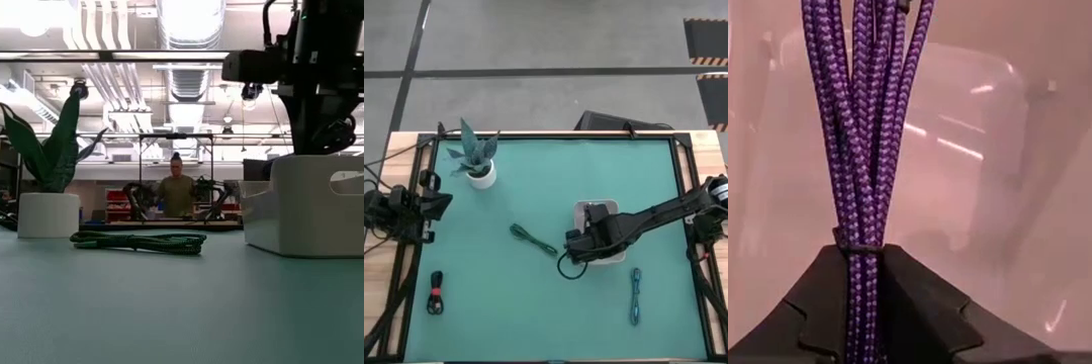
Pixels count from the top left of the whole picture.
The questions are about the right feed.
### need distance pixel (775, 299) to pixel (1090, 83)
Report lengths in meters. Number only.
0.155

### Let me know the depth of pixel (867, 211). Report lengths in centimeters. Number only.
9.4

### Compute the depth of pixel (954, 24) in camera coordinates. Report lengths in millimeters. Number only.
195

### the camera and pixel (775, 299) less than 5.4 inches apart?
No

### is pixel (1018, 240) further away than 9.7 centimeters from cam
Yes

